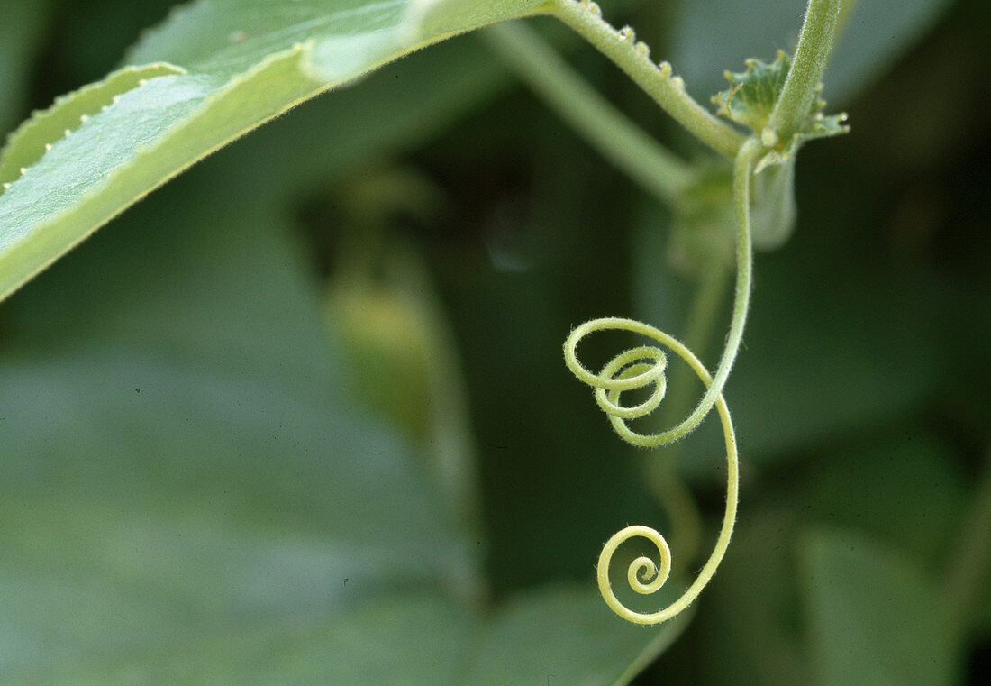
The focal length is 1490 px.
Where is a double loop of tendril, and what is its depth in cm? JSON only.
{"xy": [651, 376], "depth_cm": 19.5}
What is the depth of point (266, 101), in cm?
17.9
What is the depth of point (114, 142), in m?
0.193
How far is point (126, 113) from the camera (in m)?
0.197
